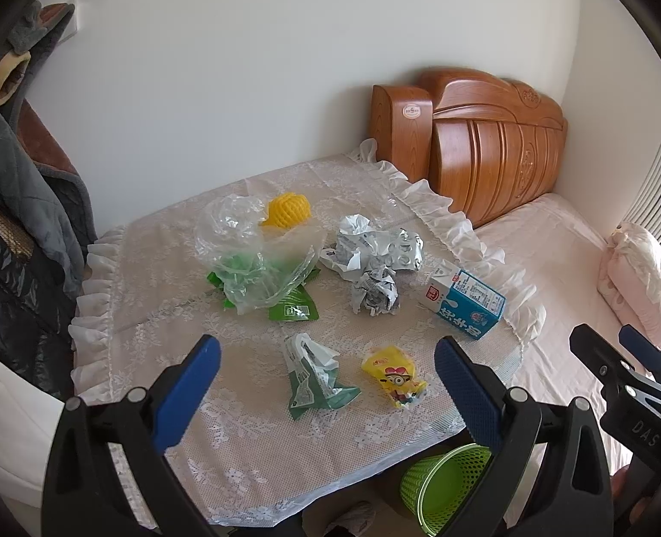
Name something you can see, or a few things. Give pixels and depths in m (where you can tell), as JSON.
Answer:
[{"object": "lace-covered table", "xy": [161, 263]}, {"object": "blue milk carton", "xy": [467, 304], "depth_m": 0.293}, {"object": "yellow foam net", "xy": [287, 210]}, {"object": "clear plastic bag", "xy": [255, 259]}, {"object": "yellow minion wrapper", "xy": [394, 375], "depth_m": 0.264}]

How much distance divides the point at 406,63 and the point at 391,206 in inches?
16.58

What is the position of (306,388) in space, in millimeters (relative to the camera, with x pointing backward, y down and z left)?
(-253, 124, 24)

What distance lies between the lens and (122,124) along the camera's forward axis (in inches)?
13.42

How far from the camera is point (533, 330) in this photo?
318 mm

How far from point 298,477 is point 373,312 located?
223 mm

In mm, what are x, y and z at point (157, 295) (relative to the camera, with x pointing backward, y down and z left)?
(-353, 43, 275)

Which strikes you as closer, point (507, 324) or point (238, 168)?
point (507, 324)

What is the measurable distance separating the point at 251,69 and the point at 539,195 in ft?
5.05

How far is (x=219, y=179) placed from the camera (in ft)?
1.77

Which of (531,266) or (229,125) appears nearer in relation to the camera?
(229,125)

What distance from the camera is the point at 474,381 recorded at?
76 millimetres

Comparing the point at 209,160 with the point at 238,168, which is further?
the point at 238,168

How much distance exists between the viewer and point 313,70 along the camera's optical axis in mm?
457

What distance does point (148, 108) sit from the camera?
1.159 ft

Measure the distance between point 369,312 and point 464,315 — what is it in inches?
5.03

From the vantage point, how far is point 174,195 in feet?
1.66

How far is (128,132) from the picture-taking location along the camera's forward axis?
36.0cm
